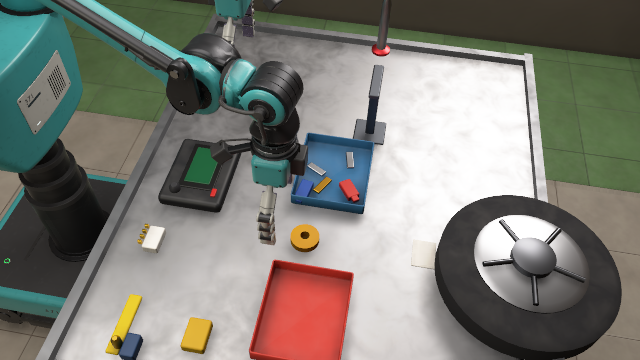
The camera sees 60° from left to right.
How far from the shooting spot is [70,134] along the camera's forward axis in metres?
2.309

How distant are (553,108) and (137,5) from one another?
2.112 metres

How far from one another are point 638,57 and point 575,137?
71.2 centimetres

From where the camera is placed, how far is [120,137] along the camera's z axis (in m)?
2.306

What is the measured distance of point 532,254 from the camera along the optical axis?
38.16 inches

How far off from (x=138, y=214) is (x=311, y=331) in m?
0.423

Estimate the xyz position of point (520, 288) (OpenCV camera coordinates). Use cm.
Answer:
(34.0, 18.4, 94.7)

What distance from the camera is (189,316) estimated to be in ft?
3.195

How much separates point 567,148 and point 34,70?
199.8cm

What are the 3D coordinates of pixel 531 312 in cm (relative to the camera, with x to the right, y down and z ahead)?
(35.1, 22.0, 92.7)

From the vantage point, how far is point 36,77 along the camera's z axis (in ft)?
3.931

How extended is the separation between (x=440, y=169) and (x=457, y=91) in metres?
0.265

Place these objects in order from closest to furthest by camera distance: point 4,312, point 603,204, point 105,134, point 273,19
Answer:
point 4,312 → point 603,204 → point 105,134 → point 273,19

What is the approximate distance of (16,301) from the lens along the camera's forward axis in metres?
1.594

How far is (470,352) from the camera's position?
945 mm

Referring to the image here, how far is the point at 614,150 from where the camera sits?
7.627 ft

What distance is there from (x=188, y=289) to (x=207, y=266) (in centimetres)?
5.6

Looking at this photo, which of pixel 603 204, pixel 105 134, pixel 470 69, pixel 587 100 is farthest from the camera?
pixel 587 100

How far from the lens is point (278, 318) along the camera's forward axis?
0.972m

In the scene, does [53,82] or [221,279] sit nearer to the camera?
[221,279]

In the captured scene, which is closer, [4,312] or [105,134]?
[4,312]

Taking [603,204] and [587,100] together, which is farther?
[587,100]

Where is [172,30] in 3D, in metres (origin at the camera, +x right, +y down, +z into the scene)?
(-0.732, -0.742, 2.769)
